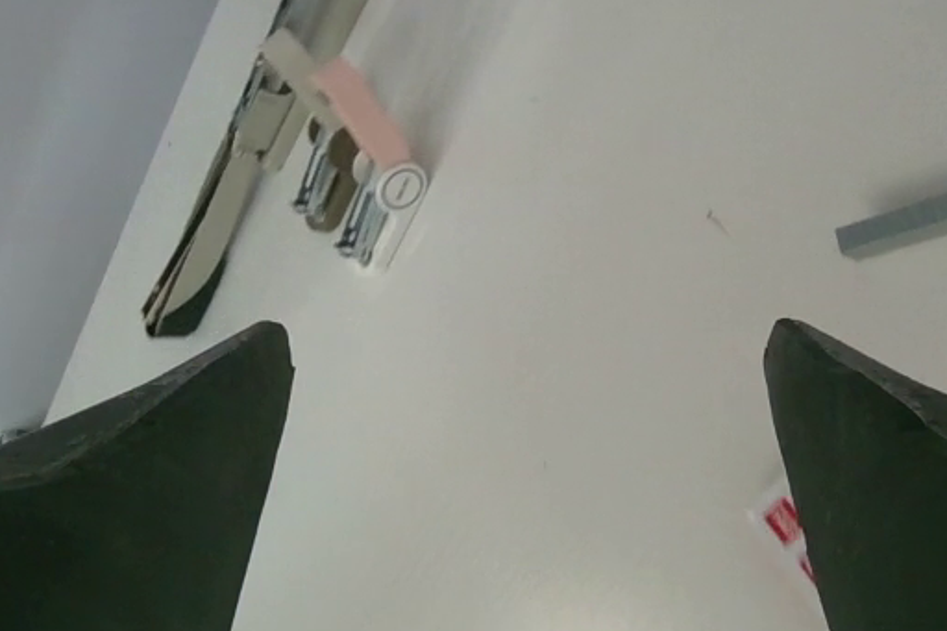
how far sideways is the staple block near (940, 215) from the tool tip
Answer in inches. 4.5 in right
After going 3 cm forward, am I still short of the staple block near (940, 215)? yes
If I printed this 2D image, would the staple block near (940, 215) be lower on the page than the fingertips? no
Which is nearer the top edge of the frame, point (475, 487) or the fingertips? the fingertips
